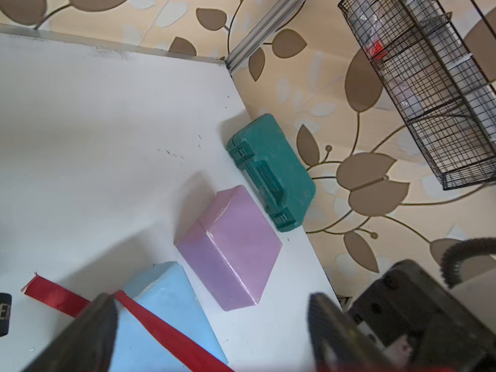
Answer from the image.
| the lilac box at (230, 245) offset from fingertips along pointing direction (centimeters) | 21.7 |
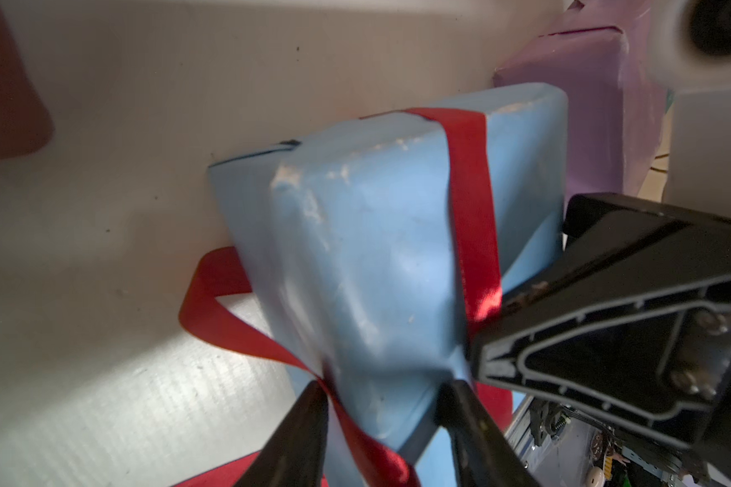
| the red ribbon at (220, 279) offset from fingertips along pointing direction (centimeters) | 3.2 |
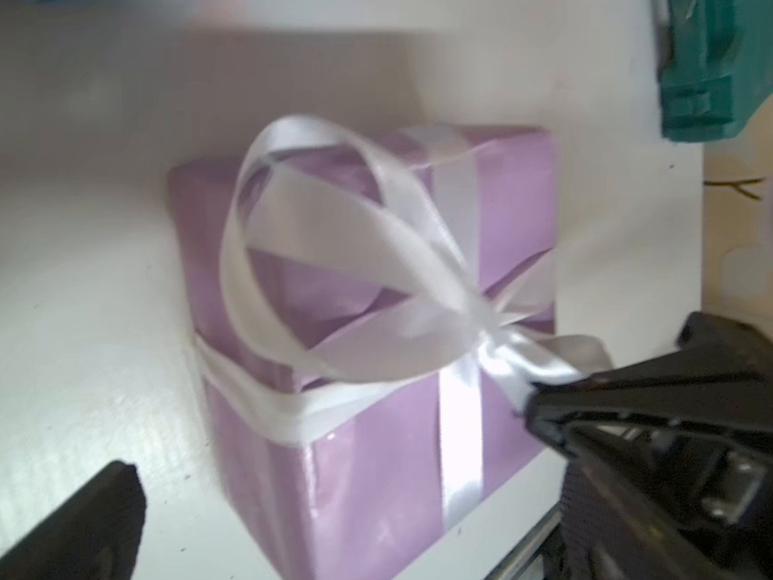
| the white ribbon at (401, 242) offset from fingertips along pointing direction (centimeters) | 4.9 |
